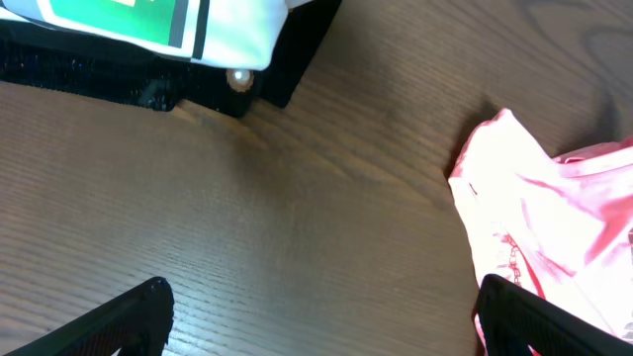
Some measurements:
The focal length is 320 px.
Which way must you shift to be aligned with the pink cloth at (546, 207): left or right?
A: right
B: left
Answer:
A
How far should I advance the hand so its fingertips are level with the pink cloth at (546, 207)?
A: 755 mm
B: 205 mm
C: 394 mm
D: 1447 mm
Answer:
B
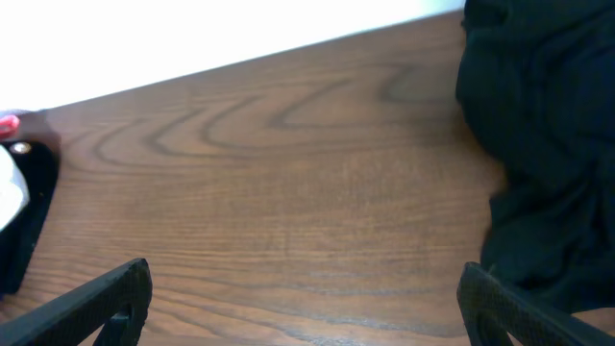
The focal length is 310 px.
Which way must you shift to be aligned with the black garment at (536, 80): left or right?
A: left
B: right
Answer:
B
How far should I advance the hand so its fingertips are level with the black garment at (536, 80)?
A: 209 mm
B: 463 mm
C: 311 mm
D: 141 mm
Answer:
A
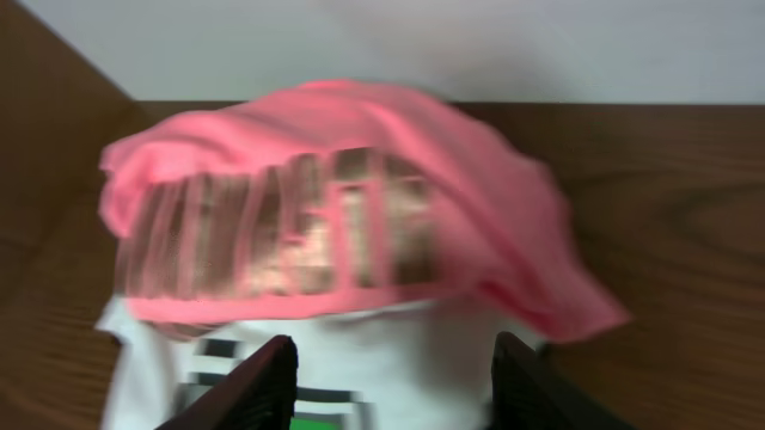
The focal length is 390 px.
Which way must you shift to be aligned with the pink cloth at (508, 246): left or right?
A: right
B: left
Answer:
A
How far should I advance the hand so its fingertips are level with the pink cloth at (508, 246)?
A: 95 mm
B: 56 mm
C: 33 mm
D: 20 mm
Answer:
A
